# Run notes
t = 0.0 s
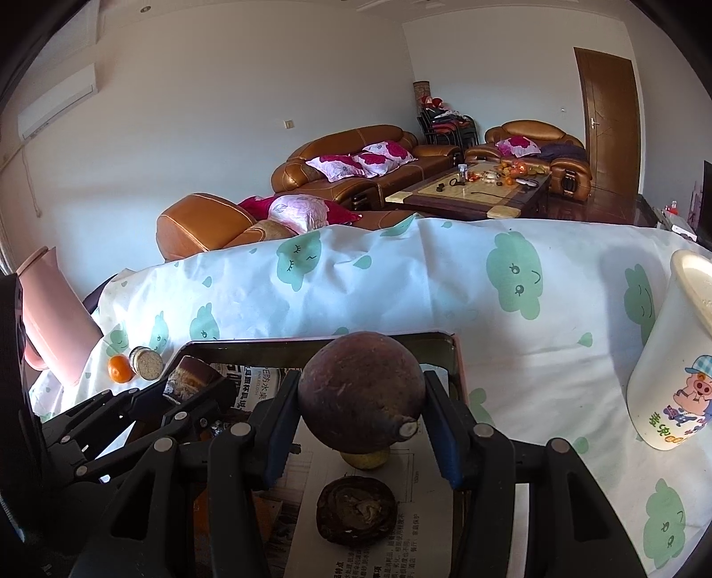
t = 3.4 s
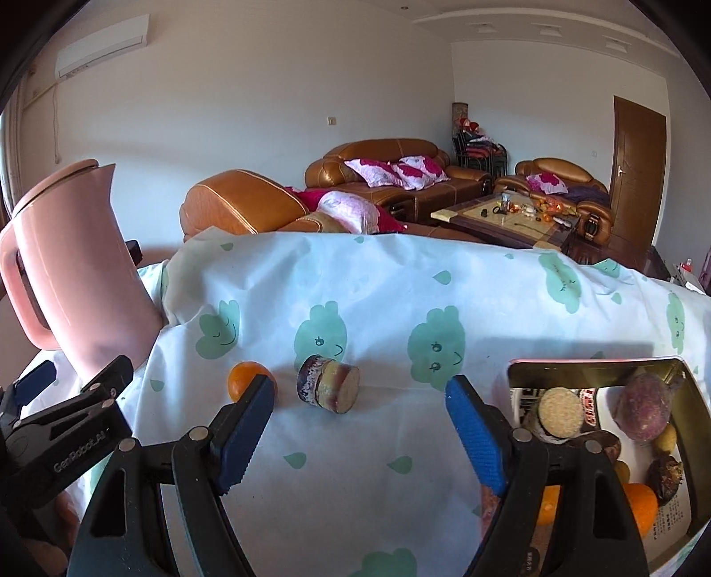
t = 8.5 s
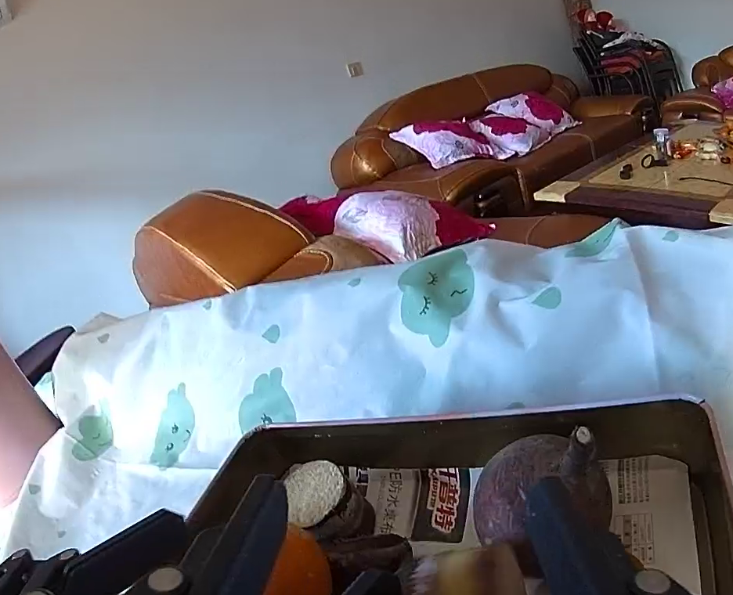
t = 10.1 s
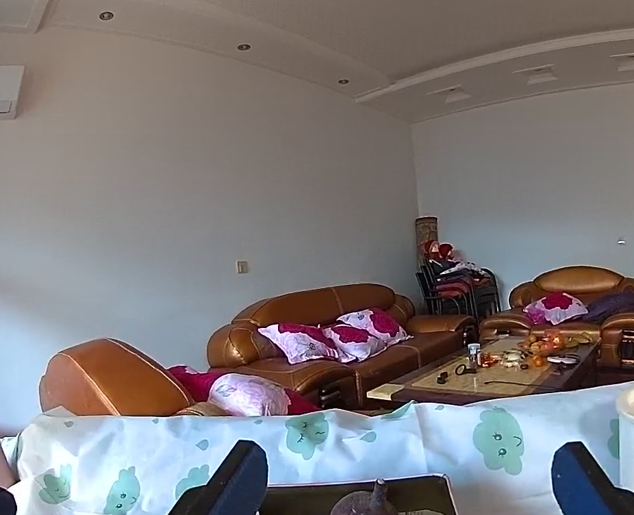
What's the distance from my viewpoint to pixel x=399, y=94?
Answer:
418.7 centimetres
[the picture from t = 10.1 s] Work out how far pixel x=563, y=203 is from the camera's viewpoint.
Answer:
378.8 centimetres
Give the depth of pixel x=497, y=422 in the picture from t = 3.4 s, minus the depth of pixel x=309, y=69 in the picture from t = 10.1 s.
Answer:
-354.2 centimetres
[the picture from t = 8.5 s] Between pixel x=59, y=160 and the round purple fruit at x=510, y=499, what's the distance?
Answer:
245.1 centimetres
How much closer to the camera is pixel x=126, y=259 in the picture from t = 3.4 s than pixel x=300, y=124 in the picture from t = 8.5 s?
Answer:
236.1 centimetres
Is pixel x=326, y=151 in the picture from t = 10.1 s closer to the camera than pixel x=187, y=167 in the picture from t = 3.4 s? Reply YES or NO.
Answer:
NO
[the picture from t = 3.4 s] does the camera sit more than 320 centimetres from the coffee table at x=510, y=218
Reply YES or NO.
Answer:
NO
